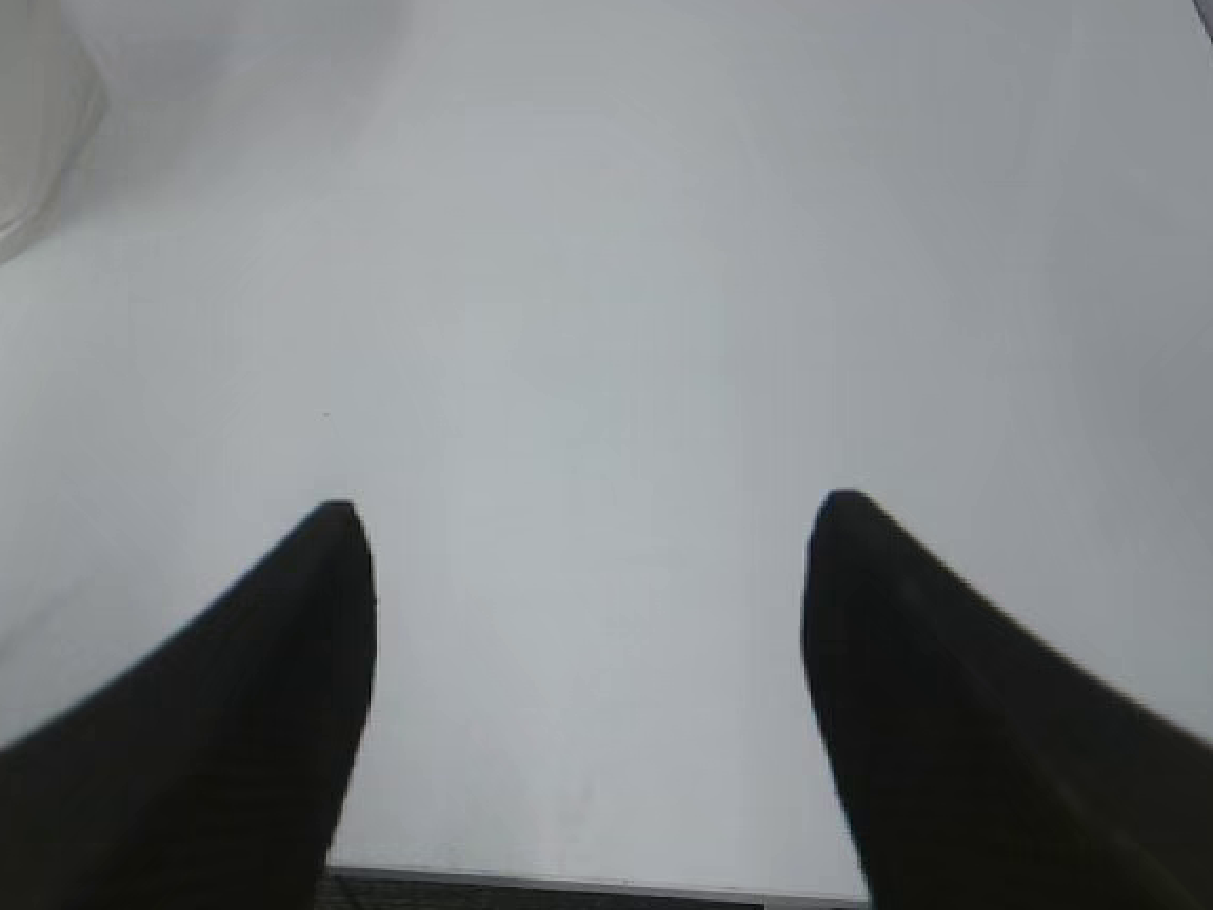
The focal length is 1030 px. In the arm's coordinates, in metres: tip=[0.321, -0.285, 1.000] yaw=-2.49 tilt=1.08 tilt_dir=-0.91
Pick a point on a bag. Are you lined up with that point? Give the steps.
Bag: at (13, 78)
Going straight down, the gripper lands at: (606, 898)
Offset right in the image ≈ -0.186 m
Offset up in the image ≈ 0.233 m
Image right, in the arm's axes = (cos(yaw), sin(yaw)) = (cos(-2.49), sin(-2.49)) = (-0.795, -0.606)
Image up, in the arm's axes = (-sin(yaw), cos(yaw)) = (0.606, -0.795)
Move = offset right × image right + offset up × image up = -0.186 × (-0.795, -0.606) + 0.233 × (0.606, -0.795) = (0.289, -0.073) m
Goal = tip + move = (0.321, -0.285) + (0.289, -0.073) = (0.610, -0.358) m
Distance to move = √(0.289² + (-0.073)²) = 0.298 m
Lined up (within 0.02 m)? 0.298 ≥ 0.02, so no
